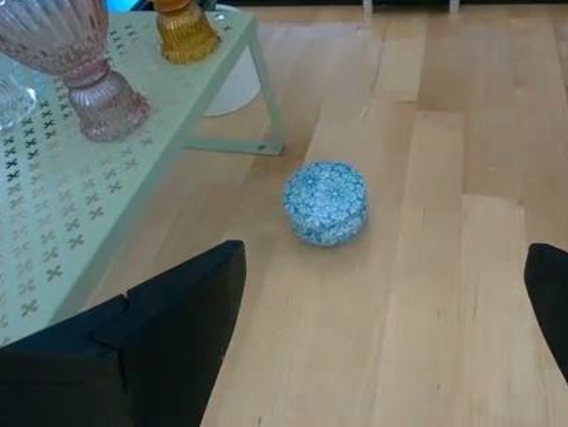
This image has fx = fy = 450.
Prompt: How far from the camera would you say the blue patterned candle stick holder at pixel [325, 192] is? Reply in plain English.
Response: Looks like 32.4 centimetres.

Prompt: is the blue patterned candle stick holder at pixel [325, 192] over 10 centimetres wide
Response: no

